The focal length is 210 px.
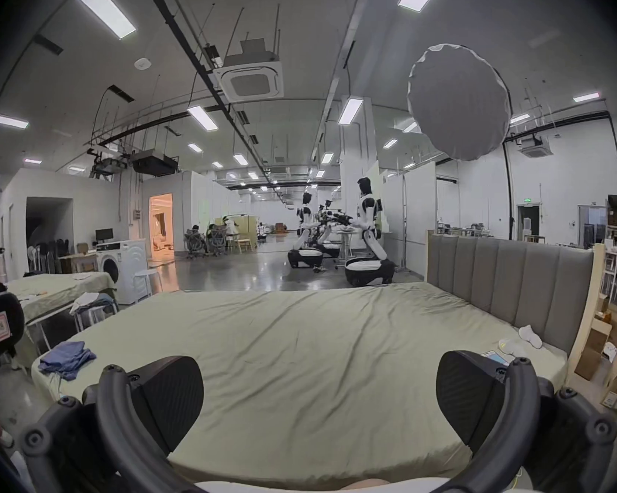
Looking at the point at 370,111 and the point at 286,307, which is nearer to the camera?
the point at 286,307

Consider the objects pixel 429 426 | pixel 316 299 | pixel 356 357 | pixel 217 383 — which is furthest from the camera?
pixel 316 299

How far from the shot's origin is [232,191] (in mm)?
8476

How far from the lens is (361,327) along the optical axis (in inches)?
31.44

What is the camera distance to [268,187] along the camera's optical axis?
864.5 centimetres

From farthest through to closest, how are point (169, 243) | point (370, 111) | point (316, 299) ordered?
point (169, 243) > point (370, 111) > point (316, 299)

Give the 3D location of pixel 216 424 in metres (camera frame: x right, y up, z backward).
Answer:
(-0.208, -0.383, -0.318)

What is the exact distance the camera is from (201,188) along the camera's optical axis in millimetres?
7527

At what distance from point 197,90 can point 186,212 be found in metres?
4.274

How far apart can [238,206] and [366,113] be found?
6.189m

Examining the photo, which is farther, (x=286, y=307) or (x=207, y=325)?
(x=286, y=307)

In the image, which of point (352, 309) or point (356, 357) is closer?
point (356, 357)

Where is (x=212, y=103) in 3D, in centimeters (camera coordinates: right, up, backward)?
(-305.1, 453.8, -520.8)

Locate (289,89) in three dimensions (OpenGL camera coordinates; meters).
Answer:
(-0.671, 5.080, -5.573)

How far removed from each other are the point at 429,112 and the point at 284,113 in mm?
7366

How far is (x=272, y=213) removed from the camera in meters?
8.654

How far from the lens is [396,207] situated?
390.7cm

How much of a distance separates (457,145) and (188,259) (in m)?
7.534

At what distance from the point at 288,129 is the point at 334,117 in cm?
218.4

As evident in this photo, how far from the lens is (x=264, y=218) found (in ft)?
28.160

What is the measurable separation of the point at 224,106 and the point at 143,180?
17.866 ft

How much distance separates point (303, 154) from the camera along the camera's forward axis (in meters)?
9.107

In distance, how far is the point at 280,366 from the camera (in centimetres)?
56.0
